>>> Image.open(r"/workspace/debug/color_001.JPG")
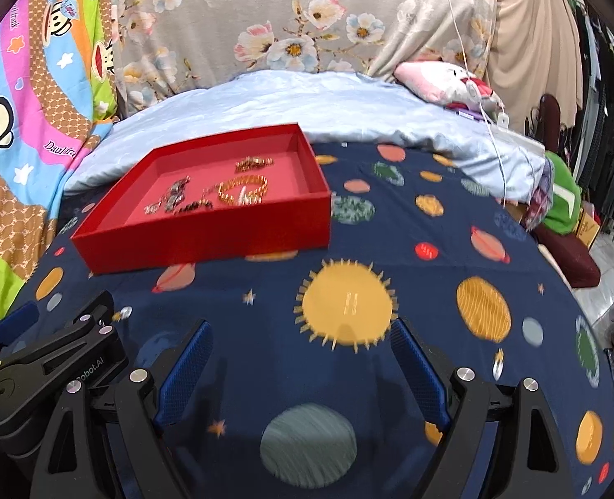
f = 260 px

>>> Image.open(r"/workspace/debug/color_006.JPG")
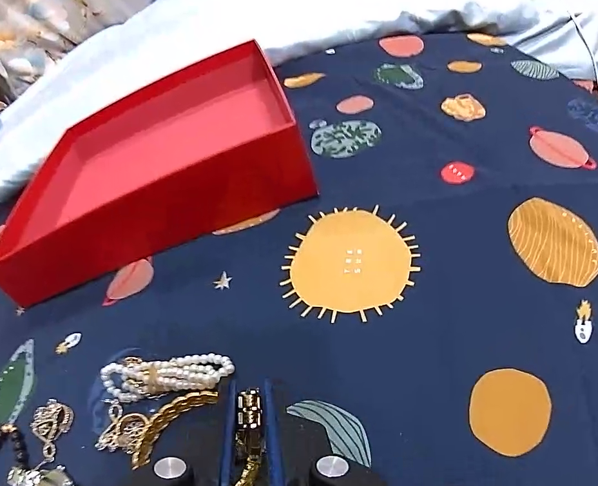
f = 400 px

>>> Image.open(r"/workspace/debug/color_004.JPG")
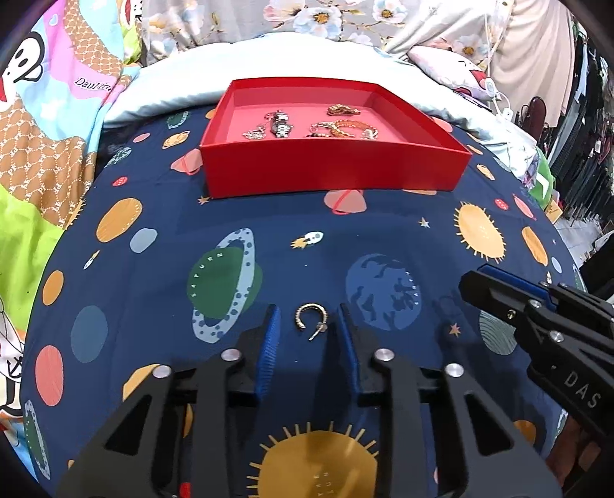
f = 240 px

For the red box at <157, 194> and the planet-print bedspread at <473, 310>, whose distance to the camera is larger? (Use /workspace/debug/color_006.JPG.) the red box
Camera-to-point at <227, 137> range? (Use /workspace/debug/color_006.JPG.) 333 mm
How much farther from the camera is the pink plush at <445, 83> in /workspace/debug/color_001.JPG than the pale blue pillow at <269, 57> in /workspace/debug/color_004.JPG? 185 mm
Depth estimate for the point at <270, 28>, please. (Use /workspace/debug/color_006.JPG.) 463 mm
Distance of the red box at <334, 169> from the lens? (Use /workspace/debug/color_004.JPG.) 174 mm
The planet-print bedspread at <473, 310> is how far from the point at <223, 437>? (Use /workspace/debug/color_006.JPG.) 122 mm
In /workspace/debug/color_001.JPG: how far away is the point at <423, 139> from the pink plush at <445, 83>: 583 mm
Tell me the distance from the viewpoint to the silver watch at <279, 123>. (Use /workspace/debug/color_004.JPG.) 252 mm
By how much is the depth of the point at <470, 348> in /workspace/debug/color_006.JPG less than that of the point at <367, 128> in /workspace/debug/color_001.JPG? 237 mm
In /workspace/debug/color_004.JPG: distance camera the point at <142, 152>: 232 mm
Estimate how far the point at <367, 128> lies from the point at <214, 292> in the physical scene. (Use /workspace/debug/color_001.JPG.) 355 mm
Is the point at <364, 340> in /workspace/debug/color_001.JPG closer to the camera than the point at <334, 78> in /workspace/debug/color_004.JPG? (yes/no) yes
